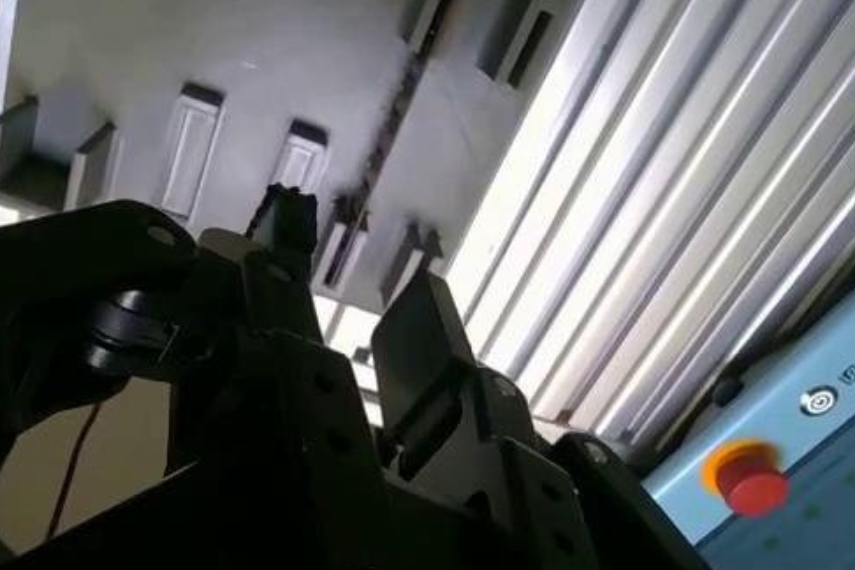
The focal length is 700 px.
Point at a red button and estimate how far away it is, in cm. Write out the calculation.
Pixel: (750, 482)
Opposite edges: (735, 457), (769, 511)
Span in the image = sqrt((769 - 735)^2 + (511 - 457)^2) = 64 px
True span ≈ 2.9 cm
Depth = focal length * true span / span in the image = 700 * 2.9 / 64 = 31.7 cm
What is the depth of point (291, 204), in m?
0.139
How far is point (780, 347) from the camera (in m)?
0.357
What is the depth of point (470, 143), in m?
0.298
